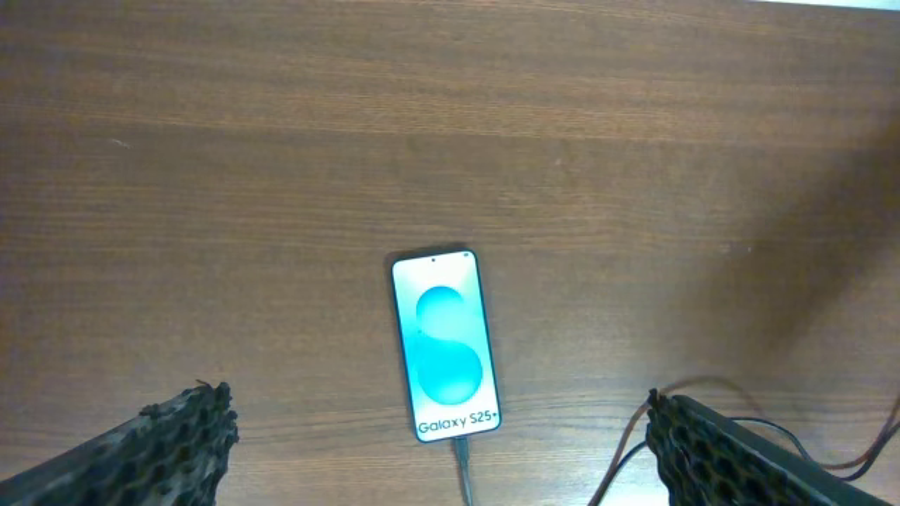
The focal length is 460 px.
How far apart are the jaw tips and the phone near (442,316) (metres)?
0.299 m.
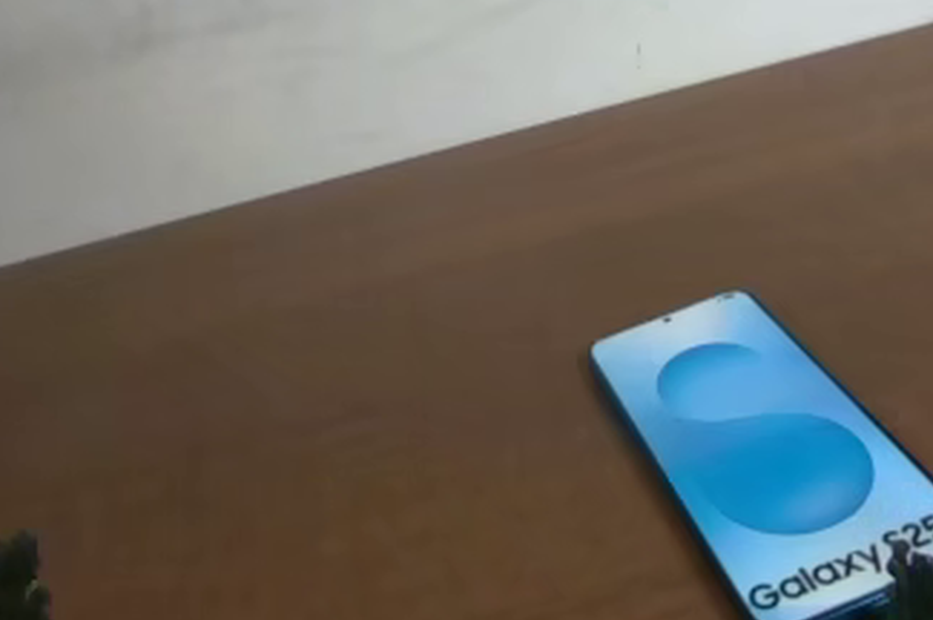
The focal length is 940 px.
How far apart are the jaw tips and the phone near (802,489) (metres)?
0.233 m.
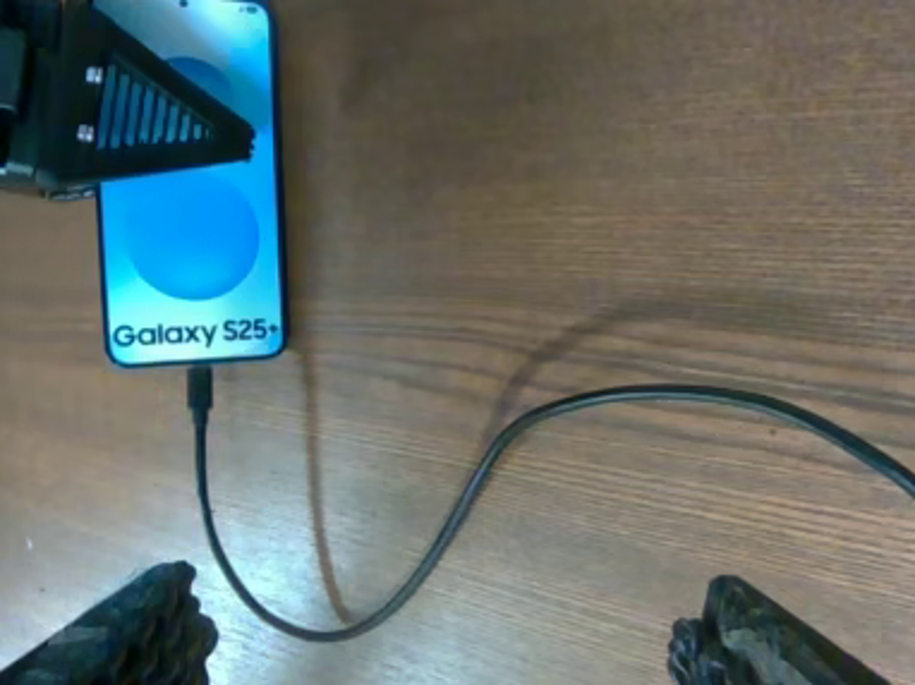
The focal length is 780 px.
How far apart are the jaw tips and the phone near (190,221) (metres)?
0.276 m.
